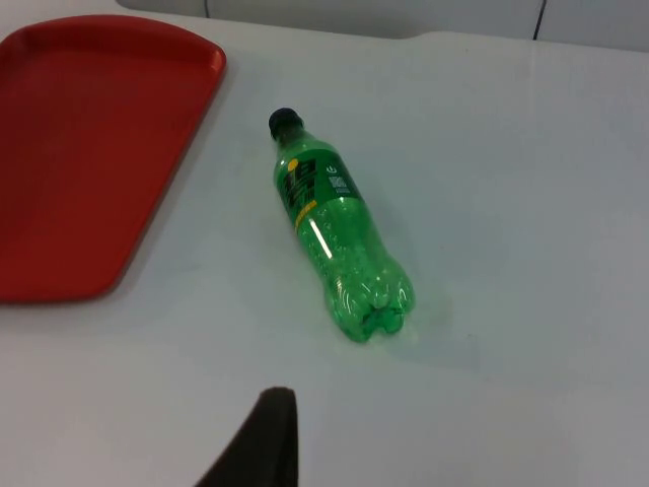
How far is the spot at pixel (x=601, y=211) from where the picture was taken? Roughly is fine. 540 mm.
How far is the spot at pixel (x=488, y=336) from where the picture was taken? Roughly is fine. 458 mm.
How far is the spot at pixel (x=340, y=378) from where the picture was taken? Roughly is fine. 436 mm.
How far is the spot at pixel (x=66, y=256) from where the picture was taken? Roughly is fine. 507 mm.
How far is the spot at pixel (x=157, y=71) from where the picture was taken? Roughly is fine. 679 mm.
